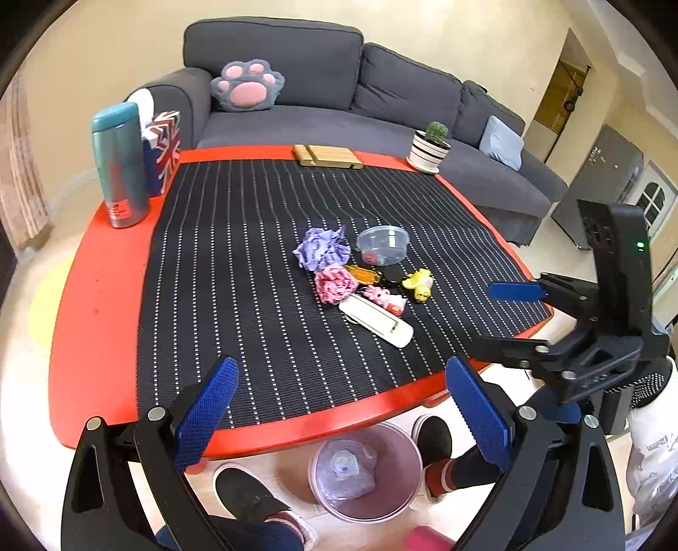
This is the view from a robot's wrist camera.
the grey sofa at [339, 93] farther than the crumpled purple paper ball at [323, 247] by ... 28.1 inches
the pink bin at [367, 471] farther than the yellow toy at [418, 283] by ... 9.2 inches
the spot at [294, 73] farther than the black striped mat at [237, 271] by ... 21.7 inches
